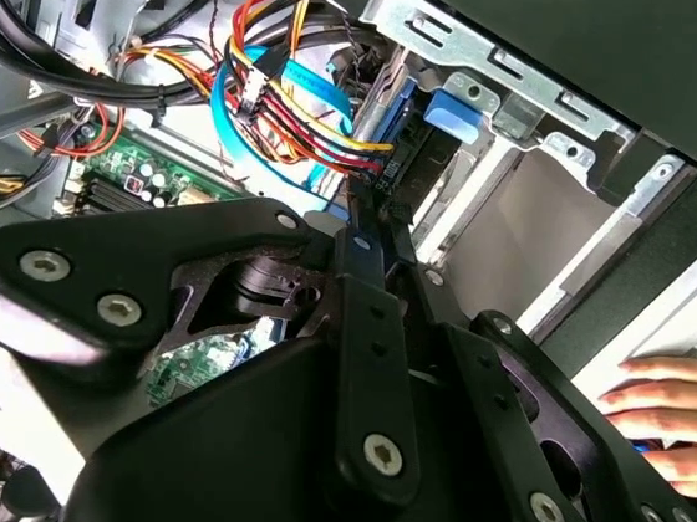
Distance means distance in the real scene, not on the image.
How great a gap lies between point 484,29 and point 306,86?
8.3 cm

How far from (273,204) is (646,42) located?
0.329 ft

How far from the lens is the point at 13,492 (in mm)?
311

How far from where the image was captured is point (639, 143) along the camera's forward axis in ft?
0.45

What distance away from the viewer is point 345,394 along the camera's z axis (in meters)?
0.07

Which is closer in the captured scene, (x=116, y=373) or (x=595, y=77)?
(x=116, y=373)

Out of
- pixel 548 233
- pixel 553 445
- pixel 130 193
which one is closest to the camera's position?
pixel 553 445

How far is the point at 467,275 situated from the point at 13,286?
252 millimetres

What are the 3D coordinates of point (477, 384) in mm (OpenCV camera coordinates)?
(23, 22, 88)

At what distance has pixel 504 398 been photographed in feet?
0.29

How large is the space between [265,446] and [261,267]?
0.05 meters

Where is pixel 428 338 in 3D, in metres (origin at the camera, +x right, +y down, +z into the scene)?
(0.017, 0.017, 0.106)

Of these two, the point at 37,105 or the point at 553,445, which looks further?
the point at 37,105

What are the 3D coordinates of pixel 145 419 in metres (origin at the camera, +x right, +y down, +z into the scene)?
(-0.026, 0.021, 0.063)

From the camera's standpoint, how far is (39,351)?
0.214 ft

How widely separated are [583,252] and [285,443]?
0.401ft

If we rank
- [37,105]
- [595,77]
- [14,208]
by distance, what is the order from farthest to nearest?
[14,208], [37,105], [595,77]

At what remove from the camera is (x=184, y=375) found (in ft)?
1.29

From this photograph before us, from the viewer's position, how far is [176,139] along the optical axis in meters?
0.31

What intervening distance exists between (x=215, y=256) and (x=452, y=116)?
8.6 centimetres

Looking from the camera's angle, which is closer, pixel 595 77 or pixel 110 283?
pixel 110 283

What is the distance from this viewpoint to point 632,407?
1.233 feet

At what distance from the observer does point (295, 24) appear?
209 millimetres
